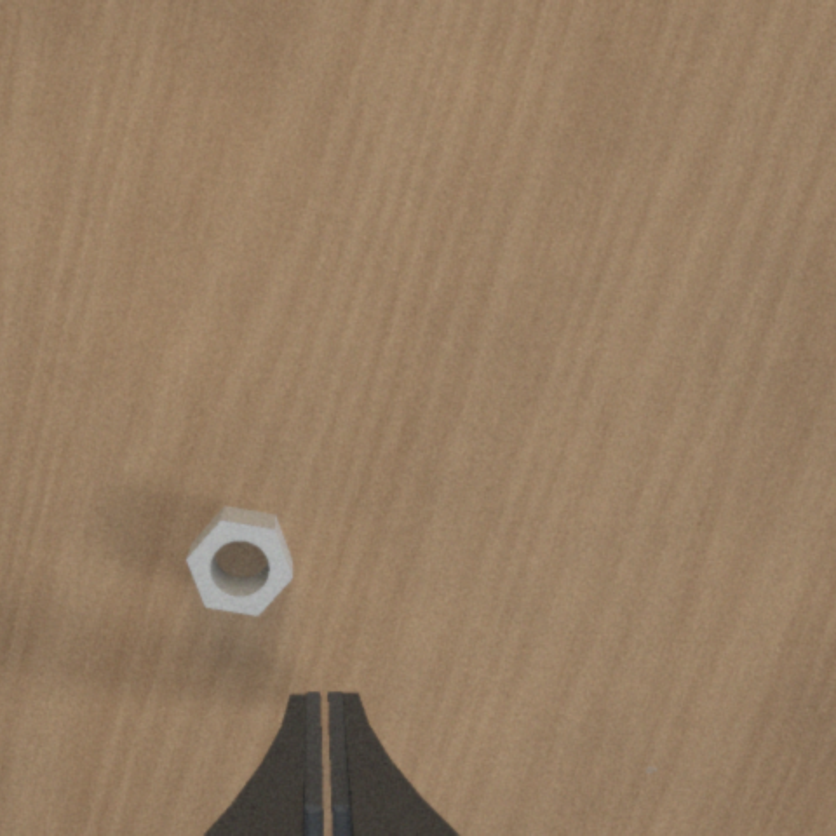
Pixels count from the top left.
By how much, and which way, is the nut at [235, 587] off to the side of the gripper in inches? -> left by 0.5 inches
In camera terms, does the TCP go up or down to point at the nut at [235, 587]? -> up
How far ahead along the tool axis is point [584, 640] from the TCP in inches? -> approx. 0.2 inches
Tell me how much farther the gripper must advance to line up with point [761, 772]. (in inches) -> approx. 0.2 inches
